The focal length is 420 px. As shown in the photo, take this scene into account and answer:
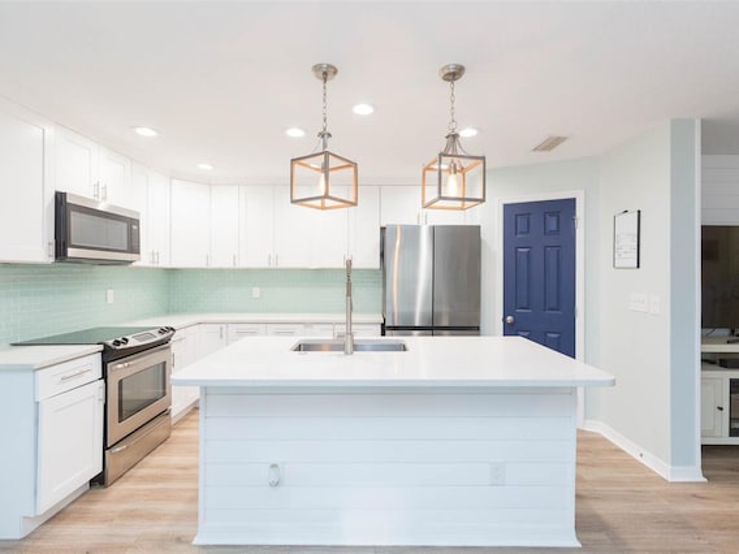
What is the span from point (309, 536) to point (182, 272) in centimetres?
345

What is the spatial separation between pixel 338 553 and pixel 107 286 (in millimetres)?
2952

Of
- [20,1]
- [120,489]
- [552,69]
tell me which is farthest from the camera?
[120,489]

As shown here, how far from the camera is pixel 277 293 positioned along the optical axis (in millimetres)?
4725

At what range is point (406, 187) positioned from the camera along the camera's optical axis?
434 cm

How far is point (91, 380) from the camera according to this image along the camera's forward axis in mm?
2536

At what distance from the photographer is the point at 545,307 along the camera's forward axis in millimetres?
3842

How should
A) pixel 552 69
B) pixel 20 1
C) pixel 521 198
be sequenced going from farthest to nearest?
pixel 521 198, pixel 552 69, pixel 20 1

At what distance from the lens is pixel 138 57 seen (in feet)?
6.65

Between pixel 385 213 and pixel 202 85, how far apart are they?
7.69ft

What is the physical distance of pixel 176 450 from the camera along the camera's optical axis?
323 cm

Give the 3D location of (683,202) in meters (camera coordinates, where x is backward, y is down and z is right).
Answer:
(-2.79, -0.50, 2.12)

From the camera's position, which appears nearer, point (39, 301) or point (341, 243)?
point (39, 301)

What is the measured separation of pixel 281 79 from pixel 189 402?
10.3 ft

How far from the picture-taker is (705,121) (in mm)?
2830

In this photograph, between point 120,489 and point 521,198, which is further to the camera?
point 521,198

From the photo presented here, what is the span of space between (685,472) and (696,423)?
34 cm

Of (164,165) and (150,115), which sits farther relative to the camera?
(164,165)

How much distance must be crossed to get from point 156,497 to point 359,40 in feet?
9.14

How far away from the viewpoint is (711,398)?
3.08 meters

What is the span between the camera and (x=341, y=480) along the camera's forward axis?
2.08 metres

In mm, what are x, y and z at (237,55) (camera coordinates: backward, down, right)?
(-1995, -1059, -630)

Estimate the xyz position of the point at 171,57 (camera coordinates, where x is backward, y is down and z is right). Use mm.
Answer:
(-2021, -1058, -958)
